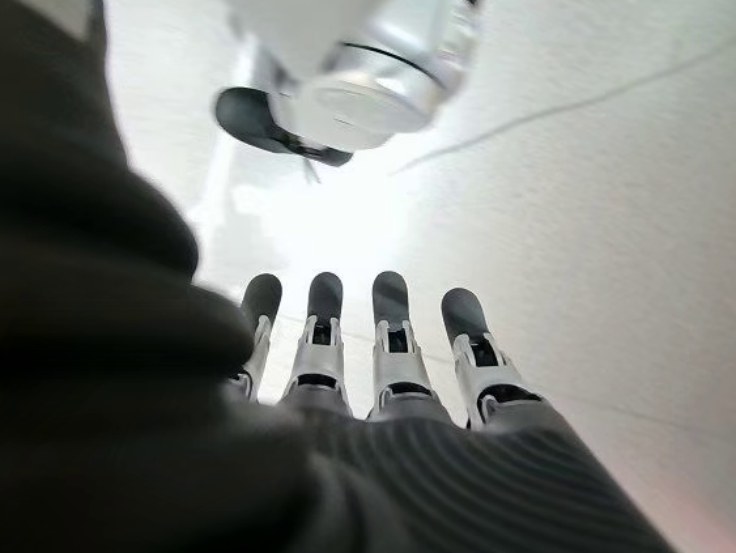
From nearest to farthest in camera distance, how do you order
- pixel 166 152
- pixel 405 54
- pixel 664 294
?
pixel 405 54
pixel 166 152
pixel 664 294

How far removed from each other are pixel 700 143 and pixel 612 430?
0.38m

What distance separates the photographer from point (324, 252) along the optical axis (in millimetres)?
481

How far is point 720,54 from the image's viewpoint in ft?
1.58

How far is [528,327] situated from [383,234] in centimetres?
23.2

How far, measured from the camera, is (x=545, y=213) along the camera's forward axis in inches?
20.08

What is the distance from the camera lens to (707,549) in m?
0.63

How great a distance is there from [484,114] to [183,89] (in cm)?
34.4

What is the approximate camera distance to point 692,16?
0.47 metres

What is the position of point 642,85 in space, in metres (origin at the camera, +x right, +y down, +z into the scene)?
(0.314, -0.220, 0.486)

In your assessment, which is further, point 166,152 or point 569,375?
point 569,375

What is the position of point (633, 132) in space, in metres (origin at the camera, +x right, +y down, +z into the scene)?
(0.309, -0.169, 0.496)

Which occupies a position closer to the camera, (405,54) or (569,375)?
(405,54)

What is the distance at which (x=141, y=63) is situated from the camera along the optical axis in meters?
0.39

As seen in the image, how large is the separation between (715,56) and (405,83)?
0.50 m

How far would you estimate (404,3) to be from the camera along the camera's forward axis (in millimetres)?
176

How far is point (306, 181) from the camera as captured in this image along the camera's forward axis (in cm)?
45.8

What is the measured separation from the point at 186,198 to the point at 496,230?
0.38 m

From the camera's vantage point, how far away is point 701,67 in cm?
48.4

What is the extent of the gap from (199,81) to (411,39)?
32.3 cm

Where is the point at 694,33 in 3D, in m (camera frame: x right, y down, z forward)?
(0.369, -0.276, 0.476)

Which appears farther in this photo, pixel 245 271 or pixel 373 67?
pixel 245 271

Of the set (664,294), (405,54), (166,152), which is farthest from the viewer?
(664,294)
